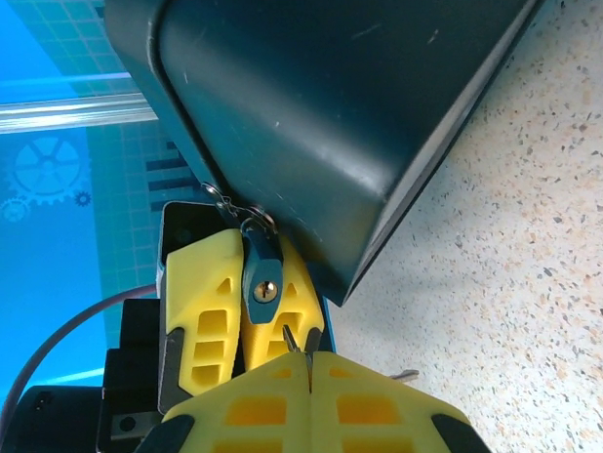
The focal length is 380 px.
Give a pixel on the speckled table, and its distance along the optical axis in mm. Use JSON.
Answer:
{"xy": [520, 247], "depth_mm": 194}

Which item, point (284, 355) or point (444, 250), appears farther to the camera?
point (444, 250)

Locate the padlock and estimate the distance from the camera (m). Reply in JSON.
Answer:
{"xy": [265, 281], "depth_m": 0.126}

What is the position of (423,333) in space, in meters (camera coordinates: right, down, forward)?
(0.103, 0.090, 0.319)

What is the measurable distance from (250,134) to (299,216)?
3.5 centimetres

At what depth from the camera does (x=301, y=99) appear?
72mm

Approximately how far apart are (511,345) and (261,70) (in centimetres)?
20.9

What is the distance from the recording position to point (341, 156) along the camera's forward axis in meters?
0.073

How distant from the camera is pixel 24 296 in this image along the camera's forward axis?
2.259 ft

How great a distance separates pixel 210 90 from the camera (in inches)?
3.22

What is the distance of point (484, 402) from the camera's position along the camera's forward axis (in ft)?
0.800

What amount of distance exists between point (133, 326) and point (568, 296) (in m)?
0.201

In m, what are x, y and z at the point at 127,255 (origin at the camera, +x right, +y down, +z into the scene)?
(-0.334, 0.055, 0.734)

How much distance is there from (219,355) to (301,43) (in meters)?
0.111

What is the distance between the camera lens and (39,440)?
197mm

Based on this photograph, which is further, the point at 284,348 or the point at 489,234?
the point at 489,234

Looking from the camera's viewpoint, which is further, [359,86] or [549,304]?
[549,304]

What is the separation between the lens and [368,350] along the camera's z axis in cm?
48.0

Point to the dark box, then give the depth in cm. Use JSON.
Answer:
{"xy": [324, 110], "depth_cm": 7.2}

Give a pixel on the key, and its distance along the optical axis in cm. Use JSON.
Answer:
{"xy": [292, 341], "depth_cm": 14.3}

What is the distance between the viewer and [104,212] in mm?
744
